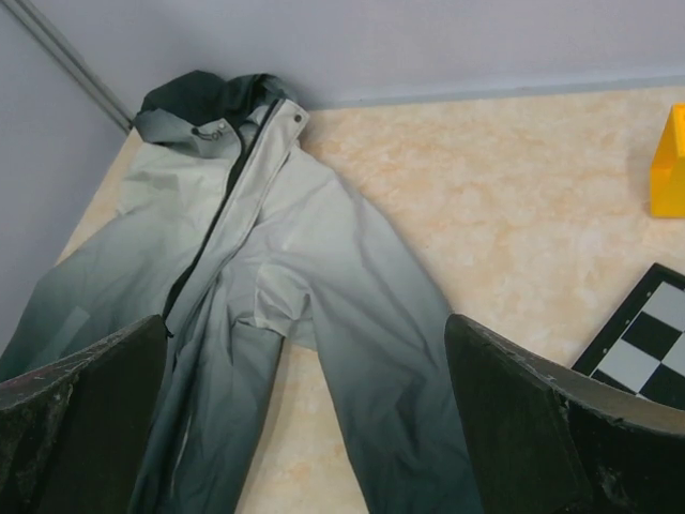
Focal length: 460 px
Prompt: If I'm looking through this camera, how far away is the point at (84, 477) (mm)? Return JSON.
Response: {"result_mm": 90}

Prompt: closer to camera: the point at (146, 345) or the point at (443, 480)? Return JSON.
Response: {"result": "point at (146, 345)"}

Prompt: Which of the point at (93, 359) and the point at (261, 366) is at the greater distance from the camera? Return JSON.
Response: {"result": "point at (261, 366)"}

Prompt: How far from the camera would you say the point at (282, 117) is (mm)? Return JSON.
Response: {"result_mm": 666}

